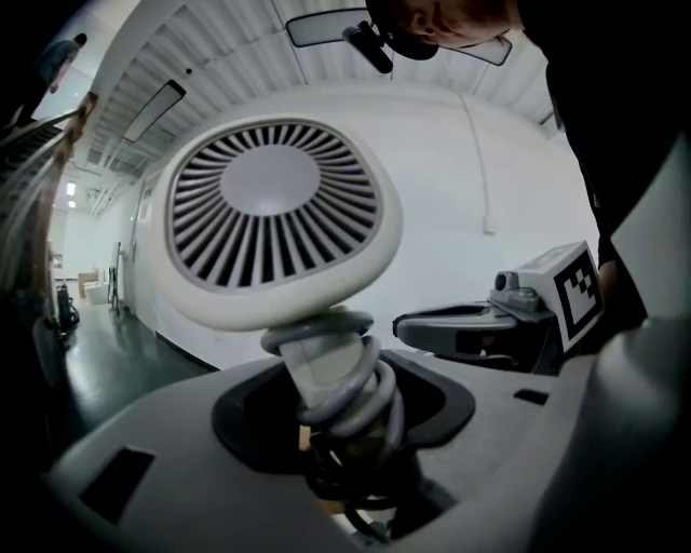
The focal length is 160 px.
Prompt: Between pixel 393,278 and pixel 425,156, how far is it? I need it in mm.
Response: 766

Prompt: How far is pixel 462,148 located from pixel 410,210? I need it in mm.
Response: 596

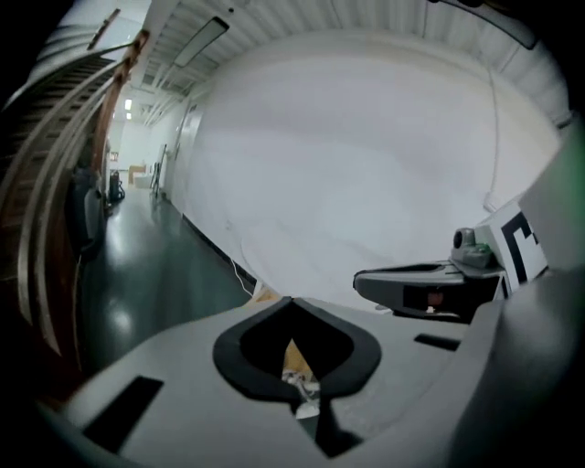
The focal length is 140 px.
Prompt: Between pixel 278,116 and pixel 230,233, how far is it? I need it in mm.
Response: 1174

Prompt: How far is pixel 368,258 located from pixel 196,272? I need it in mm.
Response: 1507

